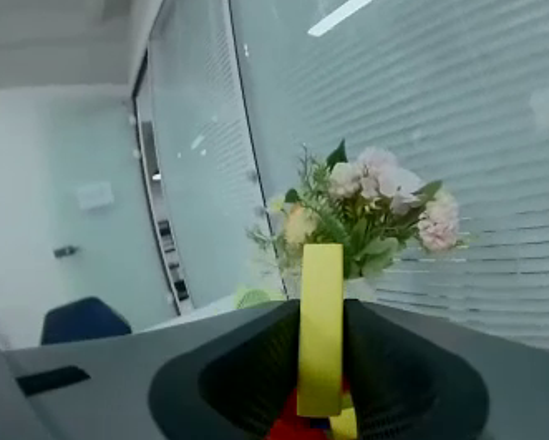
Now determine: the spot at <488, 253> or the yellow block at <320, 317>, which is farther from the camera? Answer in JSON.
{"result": "spot at <488, 253>"}
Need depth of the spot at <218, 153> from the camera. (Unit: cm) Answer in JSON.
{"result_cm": 83.3}
